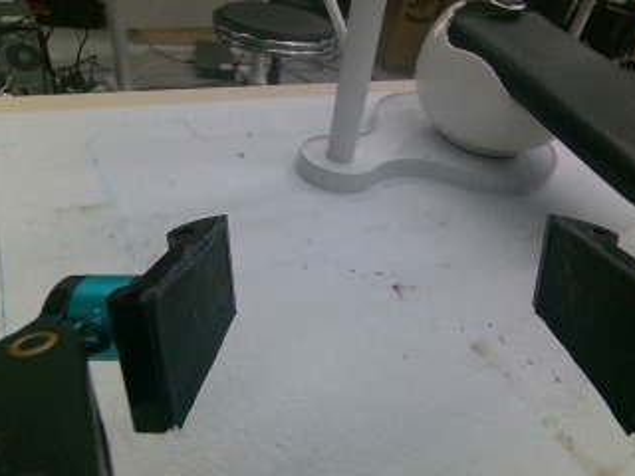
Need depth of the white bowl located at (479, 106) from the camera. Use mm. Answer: 304
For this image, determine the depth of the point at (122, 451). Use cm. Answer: 15.1
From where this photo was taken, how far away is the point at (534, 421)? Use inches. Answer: 7.0
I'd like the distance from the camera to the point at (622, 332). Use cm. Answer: 7.2
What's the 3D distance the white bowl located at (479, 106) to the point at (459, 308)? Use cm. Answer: 16.0
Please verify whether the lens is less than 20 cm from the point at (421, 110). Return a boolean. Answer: false
